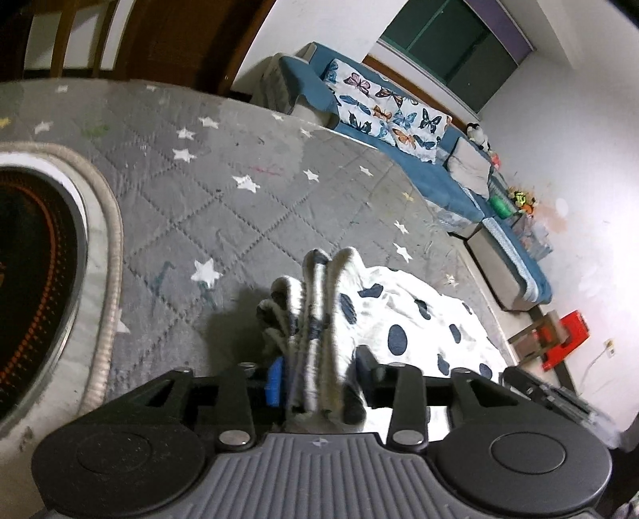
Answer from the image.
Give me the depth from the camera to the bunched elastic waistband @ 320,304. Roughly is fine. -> Around 145 mm
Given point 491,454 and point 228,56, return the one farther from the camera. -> Point 228,56
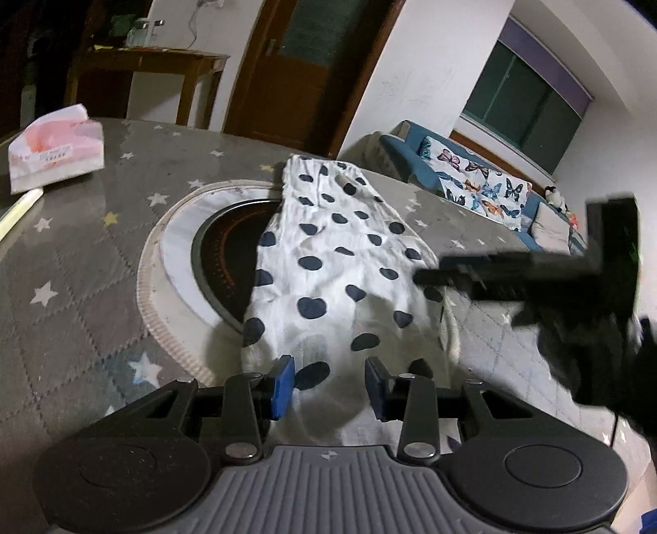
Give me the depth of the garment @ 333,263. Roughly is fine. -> Around 270 mm
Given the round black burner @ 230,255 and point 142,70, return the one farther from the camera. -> Point 142,70
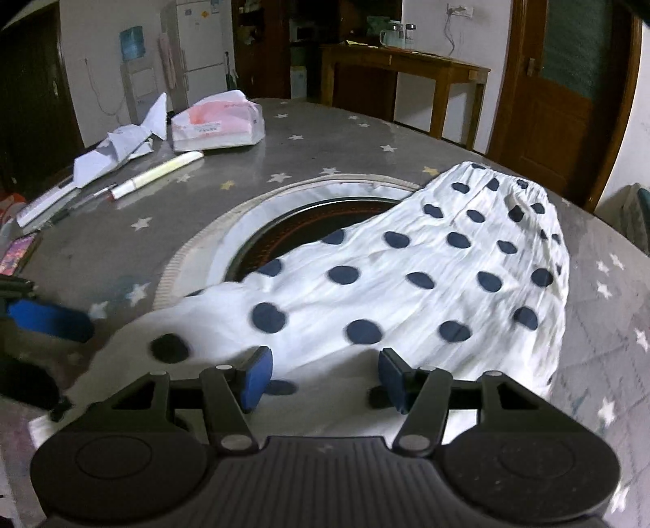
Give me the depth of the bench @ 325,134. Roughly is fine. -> Around 423 mm
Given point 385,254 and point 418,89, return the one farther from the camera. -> Point 418,89
